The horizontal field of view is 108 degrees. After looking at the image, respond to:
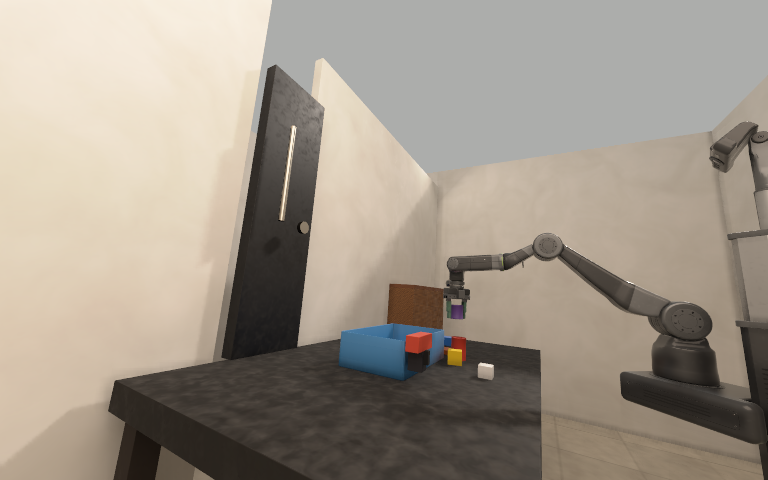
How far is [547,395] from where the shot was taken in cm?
261.9

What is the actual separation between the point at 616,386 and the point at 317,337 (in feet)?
8.507

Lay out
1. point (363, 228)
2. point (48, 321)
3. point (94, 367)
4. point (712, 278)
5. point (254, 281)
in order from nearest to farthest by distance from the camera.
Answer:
point (48, 321), point (94, 367), point (254, 281), point (363, 228), point (712, 278)

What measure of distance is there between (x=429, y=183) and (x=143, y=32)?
2.703 metres

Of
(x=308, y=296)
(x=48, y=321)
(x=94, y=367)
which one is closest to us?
(x=48, y=321)

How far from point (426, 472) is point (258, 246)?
994 mm

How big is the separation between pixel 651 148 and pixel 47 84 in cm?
383.9

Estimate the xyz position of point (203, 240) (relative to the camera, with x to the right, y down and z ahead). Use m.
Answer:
(-0.668, 0.002, 1.045)

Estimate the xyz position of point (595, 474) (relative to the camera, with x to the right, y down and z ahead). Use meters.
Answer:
(1.293, 1.433, 1.725)

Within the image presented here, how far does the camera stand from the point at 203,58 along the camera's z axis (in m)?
1.064

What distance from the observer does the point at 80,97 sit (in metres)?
0.772

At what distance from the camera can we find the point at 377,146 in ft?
7.280

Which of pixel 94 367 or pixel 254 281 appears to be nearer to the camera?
pixel 94 367

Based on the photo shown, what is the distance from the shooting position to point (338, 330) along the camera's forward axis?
172.7cm

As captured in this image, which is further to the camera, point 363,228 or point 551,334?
point 551,334

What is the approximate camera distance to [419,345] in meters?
0.896

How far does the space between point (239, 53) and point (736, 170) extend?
11.237 feet

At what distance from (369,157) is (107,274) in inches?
64.25

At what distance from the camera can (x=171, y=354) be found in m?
0.945

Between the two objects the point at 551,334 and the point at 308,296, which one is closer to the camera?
the point at 308,296

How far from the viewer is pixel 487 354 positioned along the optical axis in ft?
4.925

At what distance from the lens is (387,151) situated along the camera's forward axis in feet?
7.765

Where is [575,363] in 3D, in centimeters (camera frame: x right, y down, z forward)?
(174.0, 112.2, 256.5)
